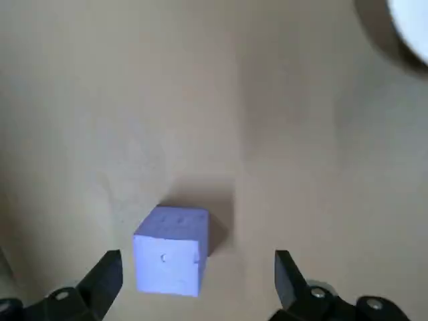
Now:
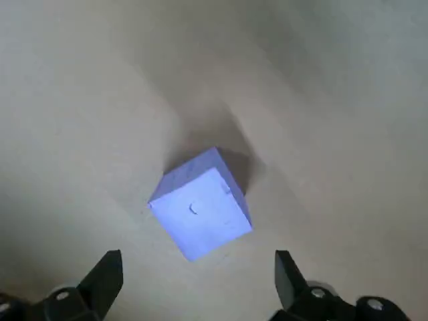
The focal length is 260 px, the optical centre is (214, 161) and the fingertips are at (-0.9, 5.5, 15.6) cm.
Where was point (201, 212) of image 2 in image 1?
[168, 263]
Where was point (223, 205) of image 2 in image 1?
[186, 269]
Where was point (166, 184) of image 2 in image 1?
[153, 224]
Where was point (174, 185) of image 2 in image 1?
[159, 231]
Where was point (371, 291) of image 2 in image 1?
out of view
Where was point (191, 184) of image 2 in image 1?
[172, 241]
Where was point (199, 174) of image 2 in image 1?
[182, 237]
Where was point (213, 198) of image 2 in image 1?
[183, 260]
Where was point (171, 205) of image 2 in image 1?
[149, 247]
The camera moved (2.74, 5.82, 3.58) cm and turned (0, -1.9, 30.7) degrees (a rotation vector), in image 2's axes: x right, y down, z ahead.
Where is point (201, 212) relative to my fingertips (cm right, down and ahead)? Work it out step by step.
Match in image 1: (168, 263)
Lens distortion: small
Without the rotation = (168, 263) rotated by (0, 1.9, -30.7) degrees = (235, 270)
Disparity in y = 270 − 212 = 58 px
Pixels from centre = 270 − 161 = 109 px
Depth = (focal length × move down − pixels from centre × move ahead) / disparity = (260 × 5.82 − 109 × 3.58) / 58 = (1513.2 − 390.22) / 58 = 1122.98 / 58 = 19.4 cm
Right of the camera = (x − centre x) × depth / focal length = (201 − 214) × 19.4 / 260 = -1.0 cm
Down from the camera = (y − centre y) × depth / focal length = (212 − 161) × 19.4 / 260 = 3.8 cm
From the fingertips = (right, down, depth) − fingertips = (-1.0, 3.8, 19.4) − (-0.9, 5.5, 15.6) = (-0.1, -1.7, 3.8) cm
If I closed now, would that point be between the fingertips? no
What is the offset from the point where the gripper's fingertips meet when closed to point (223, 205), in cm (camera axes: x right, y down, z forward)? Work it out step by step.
Match in image 1: (186, 269)
Lens distortion: small
Without the rotation = (186, 269) rotated by (0, 1.9, -30.7) degrees = (253, 266)
Disparity in y = 266 − 205 = 61 px
Pixels from centre = 266 − 161 = 105 px
Depth = (focal length × move down − pixels from centre × move ahead) / disparity = (260 × 5.82 − 105 × 3.58) / 61 = (1513.2 − 375.9) / 61 = 1137.3 / 61 = 18.6 cm
Right of the camera = (x − centre x) × depth / focal length = (223 − 214) × 18.6 / 260 = 0.6 cm
Down from the camera = (y − centre y) × depth / focal length = (205 − 161) × 18.6 / 260 = 3.1 cm
From the fingertips = (right, down, depth) − fingertips = (0.6, 3.1, 18.6) − (-0.9, 5.5, 15.6) = (1.5, -2.4, 3.0) cm
If I closed now, would that point be between the fingertips? no
